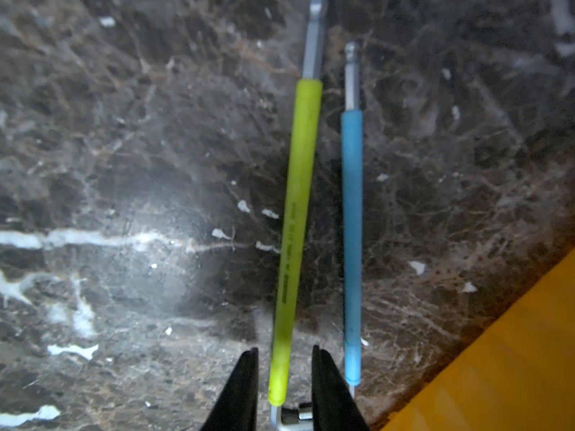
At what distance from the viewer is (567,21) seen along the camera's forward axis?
3.01 inches

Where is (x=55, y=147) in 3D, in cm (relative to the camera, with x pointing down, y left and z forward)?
(-1.9, 7.0, 7.1)

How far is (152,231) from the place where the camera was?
83mm

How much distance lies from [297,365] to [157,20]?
0.129m

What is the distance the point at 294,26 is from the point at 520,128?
83 millimetres

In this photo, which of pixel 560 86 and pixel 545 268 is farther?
pixel 545 268

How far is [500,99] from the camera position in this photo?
0.268 ft

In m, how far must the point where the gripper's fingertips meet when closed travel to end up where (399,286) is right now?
0.055

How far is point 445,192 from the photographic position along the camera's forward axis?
9.1 cm

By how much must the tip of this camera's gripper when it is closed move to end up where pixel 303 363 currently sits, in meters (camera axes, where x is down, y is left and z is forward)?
(0.012, -0.009, 0.017)

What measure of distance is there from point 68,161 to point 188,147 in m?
0.037

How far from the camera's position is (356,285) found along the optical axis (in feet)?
0.304

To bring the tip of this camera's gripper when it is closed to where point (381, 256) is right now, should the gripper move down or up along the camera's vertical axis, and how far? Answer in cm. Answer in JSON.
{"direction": "up", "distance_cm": 3.7}

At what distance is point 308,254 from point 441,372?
3.69 inches

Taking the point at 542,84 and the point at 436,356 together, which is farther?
the point at 436,356

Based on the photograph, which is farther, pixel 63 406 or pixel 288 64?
pixel 63 406

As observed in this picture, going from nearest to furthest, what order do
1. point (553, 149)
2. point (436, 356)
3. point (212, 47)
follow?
point (212, 47) → point (553, 149) → point (436, 356)

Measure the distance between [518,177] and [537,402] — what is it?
0.076m

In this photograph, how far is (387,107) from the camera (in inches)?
3.09

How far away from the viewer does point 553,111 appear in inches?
3.34

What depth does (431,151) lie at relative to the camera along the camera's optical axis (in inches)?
3.34

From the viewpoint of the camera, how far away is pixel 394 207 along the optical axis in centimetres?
9.0

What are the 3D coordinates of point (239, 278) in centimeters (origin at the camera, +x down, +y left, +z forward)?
(2.3, 1.8, 9.2)

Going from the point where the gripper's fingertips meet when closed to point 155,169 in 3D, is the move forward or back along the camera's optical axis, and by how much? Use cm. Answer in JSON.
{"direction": "back", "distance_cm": 1.8}

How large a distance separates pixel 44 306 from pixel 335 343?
0.117 meters

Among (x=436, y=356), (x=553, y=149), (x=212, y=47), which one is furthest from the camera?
(x=436, y=356)

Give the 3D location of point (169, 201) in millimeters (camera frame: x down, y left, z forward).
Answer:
(-4, 39, 80)
